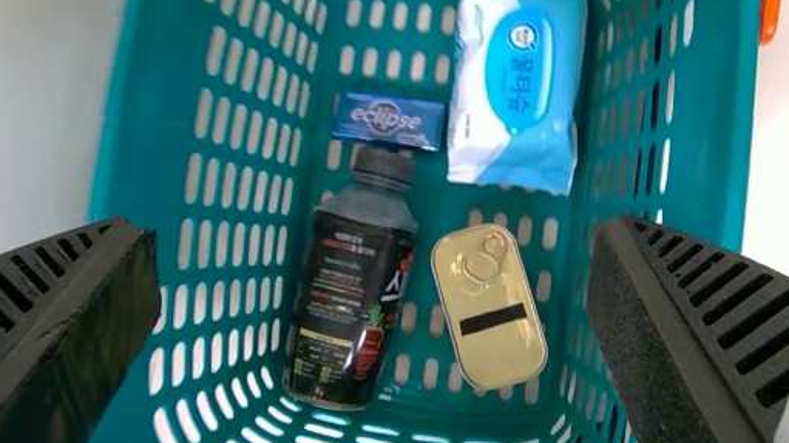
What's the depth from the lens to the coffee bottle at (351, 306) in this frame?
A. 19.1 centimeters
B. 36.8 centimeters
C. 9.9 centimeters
B
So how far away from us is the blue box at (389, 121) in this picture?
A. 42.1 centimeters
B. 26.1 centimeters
A
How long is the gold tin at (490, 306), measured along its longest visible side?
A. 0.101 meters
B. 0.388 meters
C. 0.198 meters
A
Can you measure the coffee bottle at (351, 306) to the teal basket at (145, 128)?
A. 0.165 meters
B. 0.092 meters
A
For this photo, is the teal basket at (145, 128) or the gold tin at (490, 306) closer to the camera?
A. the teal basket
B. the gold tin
A
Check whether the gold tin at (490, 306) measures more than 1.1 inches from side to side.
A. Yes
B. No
A
